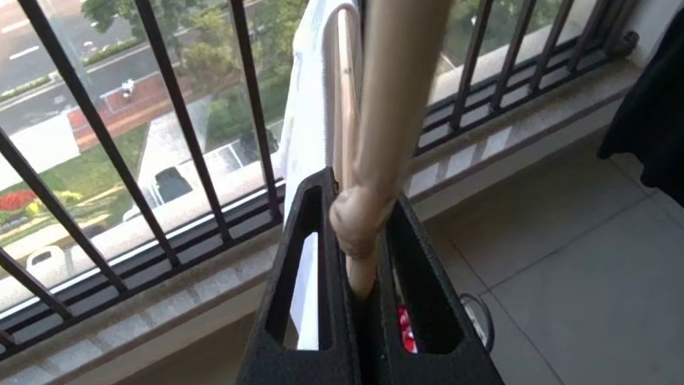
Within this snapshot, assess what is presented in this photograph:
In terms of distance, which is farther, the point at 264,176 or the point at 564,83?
the point at 564,83

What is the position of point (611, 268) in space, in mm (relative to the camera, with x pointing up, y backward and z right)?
(-221, -1630, 767)

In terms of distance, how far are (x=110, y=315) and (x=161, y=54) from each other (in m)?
0.687

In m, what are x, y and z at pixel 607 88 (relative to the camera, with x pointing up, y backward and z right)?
(0.289, -1.607, 0.739)

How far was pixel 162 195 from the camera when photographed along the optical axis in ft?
3.613

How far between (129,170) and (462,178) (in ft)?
3.048

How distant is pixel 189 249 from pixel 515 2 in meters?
0.902

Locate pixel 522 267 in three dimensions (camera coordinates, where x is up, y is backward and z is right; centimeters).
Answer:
(-21.7, -162.4, 51.4)

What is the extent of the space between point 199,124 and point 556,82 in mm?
989

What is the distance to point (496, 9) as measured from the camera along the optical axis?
1185 millimetres

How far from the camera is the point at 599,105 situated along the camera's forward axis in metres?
1.601

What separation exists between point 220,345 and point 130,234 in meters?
0.449

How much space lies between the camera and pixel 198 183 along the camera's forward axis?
112.3 centimetres

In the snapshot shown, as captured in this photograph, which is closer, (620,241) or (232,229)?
(232,229)

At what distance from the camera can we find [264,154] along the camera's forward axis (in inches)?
44.53

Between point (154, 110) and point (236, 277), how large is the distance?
0.504m

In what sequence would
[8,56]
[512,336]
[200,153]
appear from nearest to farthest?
[8,56]
[200,153]
[512,336]

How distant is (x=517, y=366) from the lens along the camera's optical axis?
4.807 feet

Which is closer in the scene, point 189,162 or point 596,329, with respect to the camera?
point 189,162

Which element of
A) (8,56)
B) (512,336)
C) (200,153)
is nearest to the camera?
(8,56)

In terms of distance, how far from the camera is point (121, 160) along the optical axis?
939mm

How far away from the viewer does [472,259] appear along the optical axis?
1625 mm

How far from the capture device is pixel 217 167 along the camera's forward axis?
1130 millimetres
